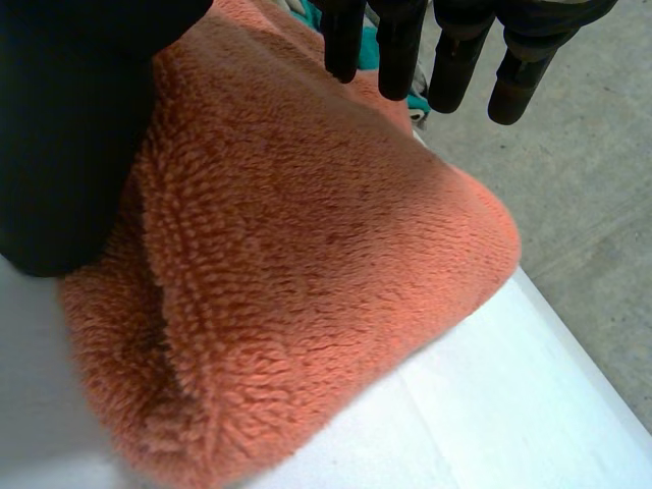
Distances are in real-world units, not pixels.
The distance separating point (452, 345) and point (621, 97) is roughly 60 cm.
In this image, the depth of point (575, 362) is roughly 45 cm.
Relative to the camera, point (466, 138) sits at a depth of 74 cm.
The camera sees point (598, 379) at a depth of 50 cm.
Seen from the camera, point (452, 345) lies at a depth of 22 cm.
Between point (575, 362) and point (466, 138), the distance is 44 cm.
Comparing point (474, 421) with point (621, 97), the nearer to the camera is point (474, 421).
